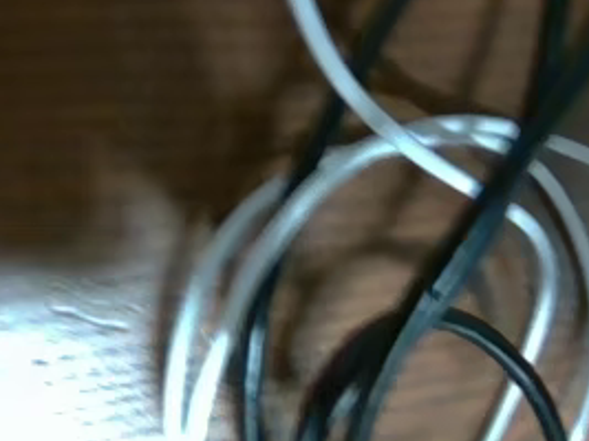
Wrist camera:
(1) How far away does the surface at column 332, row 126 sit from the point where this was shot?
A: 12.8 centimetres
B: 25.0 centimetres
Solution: A: 12.8 centimetres
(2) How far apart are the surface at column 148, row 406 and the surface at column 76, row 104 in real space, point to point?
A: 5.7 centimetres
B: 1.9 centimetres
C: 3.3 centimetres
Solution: A: 5.7 centimetres
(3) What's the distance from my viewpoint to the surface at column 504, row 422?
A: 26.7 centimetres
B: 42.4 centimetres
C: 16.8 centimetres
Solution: C: 16.8 centimetres
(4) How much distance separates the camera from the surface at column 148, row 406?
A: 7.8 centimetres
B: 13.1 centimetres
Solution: B: 13.1 centimetres
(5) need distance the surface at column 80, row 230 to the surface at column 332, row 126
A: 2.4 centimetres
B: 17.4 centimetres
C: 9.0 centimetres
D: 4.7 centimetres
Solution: D: 4.7 centimetres
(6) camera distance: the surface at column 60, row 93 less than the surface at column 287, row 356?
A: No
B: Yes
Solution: B: Yes
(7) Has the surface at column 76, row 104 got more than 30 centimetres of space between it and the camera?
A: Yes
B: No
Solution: B: No
